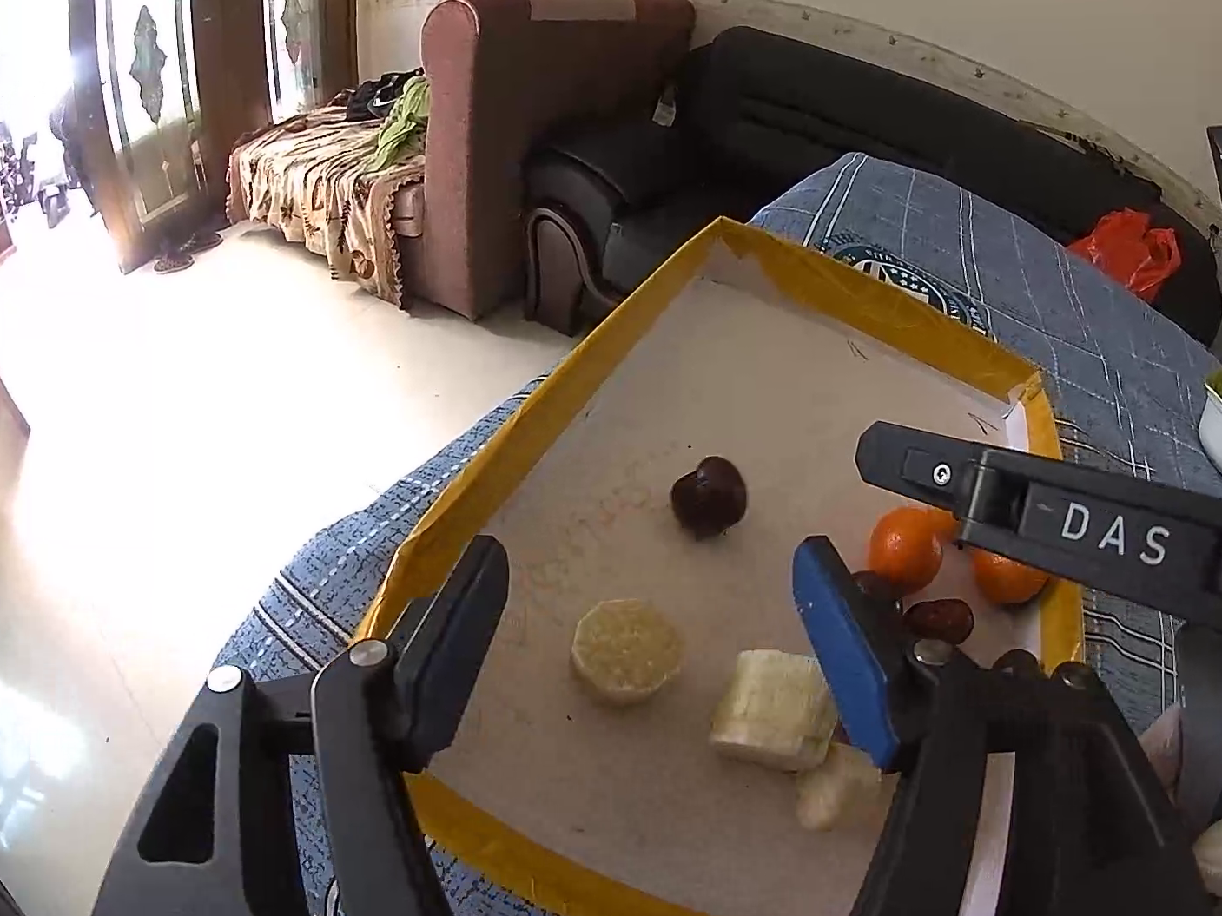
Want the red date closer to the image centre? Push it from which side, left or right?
right
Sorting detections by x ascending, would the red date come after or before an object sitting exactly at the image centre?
after
